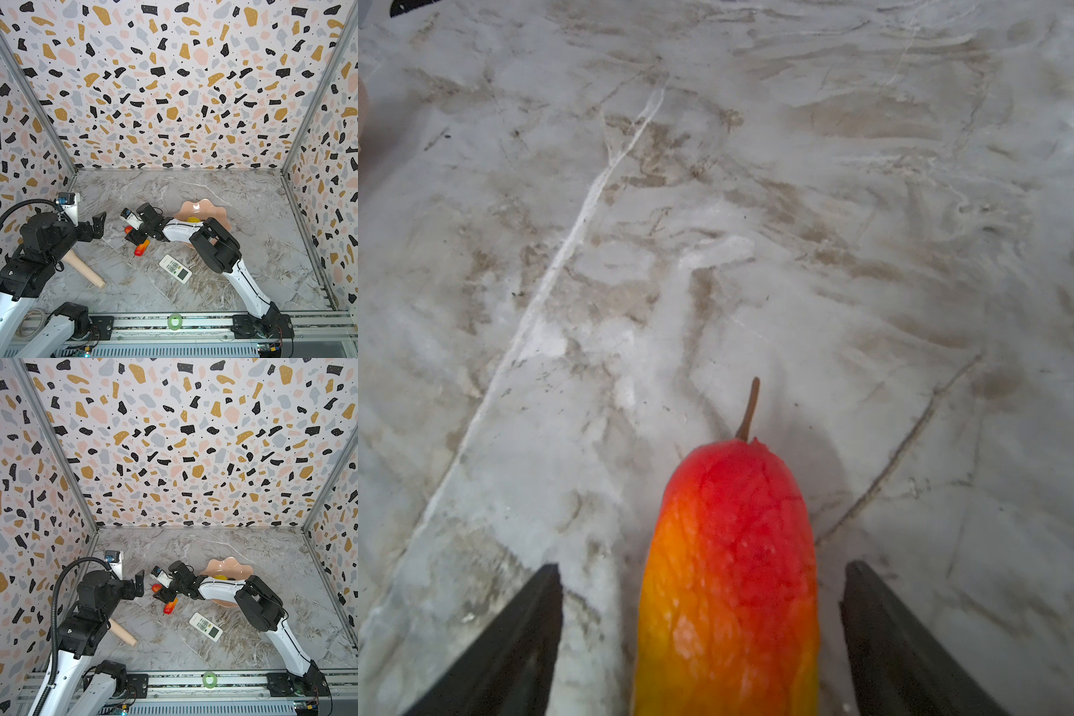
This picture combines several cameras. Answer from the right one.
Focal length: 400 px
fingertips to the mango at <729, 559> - 1.7cm.
